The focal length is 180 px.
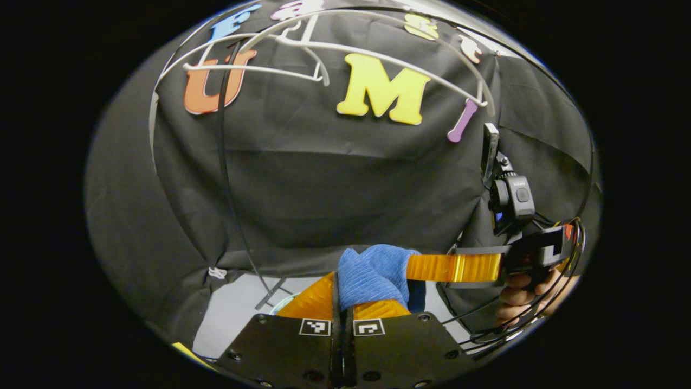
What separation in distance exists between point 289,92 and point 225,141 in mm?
299

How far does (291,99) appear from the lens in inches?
18.78

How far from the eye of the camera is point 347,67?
17.39 inches

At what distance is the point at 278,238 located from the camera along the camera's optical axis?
2.444 ft

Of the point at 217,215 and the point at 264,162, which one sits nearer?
the point at 264,162

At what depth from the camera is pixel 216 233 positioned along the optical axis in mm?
689

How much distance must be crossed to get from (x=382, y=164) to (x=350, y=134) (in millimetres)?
174

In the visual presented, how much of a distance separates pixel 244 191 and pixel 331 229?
41.9 centimetres

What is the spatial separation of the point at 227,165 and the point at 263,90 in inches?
13.10

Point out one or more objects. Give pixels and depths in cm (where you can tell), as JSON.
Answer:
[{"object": "thin black rack pole", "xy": [225, 178], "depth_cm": 39.0}, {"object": "bare white hanger", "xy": [336, 44]}, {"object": "blue knit garment", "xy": [372, 273], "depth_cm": 11.2}, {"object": "pale floor", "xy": [231, 308], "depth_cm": 63.4}]

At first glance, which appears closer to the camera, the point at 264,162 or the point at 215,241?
the point at 264,162

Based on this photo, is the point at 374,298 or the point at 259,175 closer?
the point at 374,298

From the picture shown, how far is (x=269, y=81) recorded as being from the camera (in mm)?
422

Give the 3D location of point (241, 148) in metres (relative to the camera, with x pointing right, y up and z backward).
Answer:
(-0.367, 0.185, -0.513)

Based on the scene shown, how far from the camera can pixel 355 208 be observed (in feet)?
2.357

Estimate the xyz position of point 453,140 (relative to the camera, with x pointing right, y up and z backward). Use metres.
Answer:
(0.451, 0.260, -0.590)

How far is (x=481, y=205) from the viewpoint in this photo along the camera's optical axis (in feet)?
2.319

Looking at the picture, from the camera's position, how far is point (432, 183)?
2.265 feet
